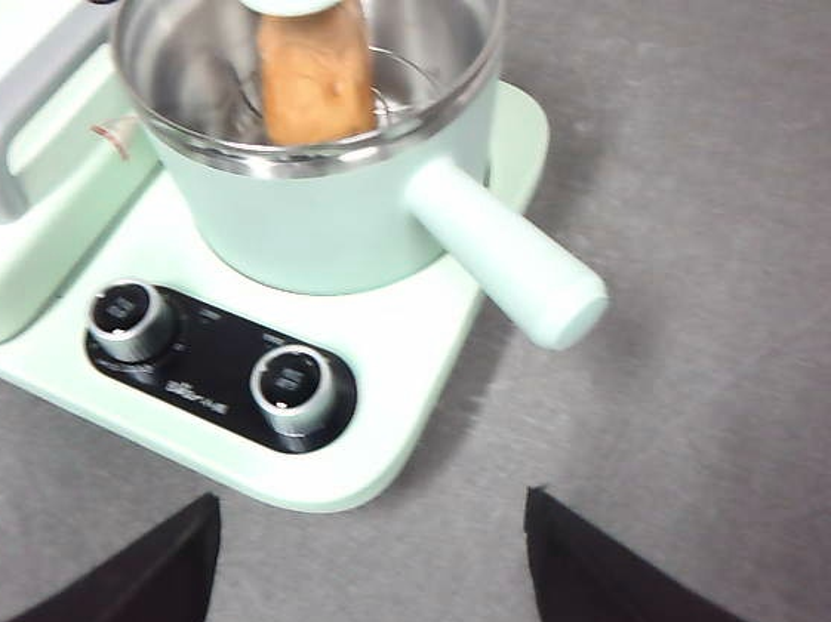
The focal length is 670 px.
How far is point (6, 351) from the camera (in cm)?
31.1
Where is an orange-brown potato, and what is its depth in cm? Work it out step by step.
Position in the image: (314, 76)
Edge pixels: (262, 77), (371, 68)
Span in pixels = √((371 - 262)² + (77 - 68)²) = 109 px
Real span ≈ 4.5 cm
Depth = focal length × real span / span in pixels = 670 × 4.5 / 109 = 27.7 cm
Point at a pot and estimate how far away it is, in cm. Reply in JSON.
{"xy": [328, 194], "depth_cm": 25.1}
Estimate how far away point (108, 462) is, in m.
0.342
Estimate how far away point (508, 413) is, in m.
0.338
